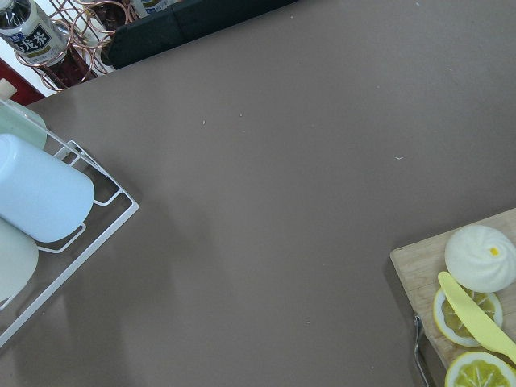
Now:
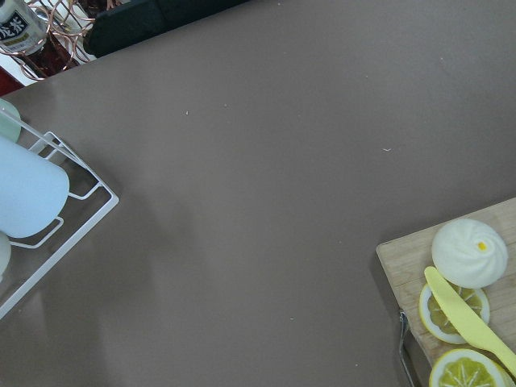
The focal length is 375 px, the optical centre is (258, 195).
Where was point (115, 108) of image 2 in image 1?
[134, 118]
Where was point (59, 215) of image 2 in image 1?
[84, 221]
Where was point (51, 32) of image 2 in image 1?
[71, 44]
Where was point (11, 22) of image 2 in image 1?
[35, 36]
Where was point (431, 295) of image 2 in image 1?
[445, 299]
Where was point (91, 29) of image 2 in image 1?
[110, 42]
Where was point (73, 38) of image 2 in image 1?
[92, 50]
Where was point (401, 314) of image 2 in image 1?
[416, 317]
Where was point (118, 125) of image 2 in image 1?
[137, 134]
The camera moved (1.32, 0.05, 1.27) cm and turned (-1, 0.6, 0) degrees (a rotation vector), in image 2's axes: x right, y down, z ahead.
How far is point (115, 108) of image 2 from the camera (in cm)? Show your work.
Same point in image 1: (134, 118)
Lens distortion: small
Corrected for the turn = (134, 118) rotated by (1, -0.6, 0) degrees = (129, 111)
Shift in x = 129 − 115 = 14 px
Pixels from centre = 129 − 258 = -129 px
Depth = (focal length × move right − pixels from centre × move ahead) / shift = (375 × 1.32 − (-129) × 1.27) / 14 = (495 − (-163.83)) / 14 = 658.83 / 14 = 47.1 cm
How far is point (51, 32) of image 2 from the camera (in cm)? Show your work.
Same point in image 1: (71, 44)
Lens distortion: small
Corrected for the turn = (71, 44) rotated by (1, -0.6, 0) degrees = (65, 36)
Shift in x = 65 − 51 = 14 px
Pixels from centre = 65 − 258 = -193 px
Depth = (focal length × move right − pixels from centre × move ahead) / shift = (375 × 1.32 − (-193) × 1.27) / 14 = (495 − (-245.11)) / 14 = 740.11 / 14 = 52.9 cm
